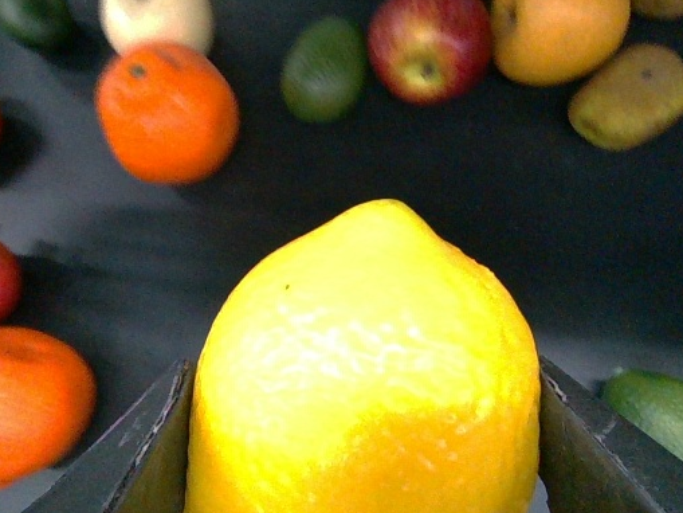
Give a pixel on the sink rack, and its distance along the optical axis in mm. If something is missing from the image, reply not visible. not visible
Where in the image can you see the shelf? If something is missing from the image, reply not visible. not visible
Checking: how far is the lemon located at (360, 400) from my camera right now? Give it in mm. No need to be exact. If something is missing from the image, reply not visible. 78
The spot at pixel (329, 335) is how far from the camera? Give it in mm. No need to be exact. 81
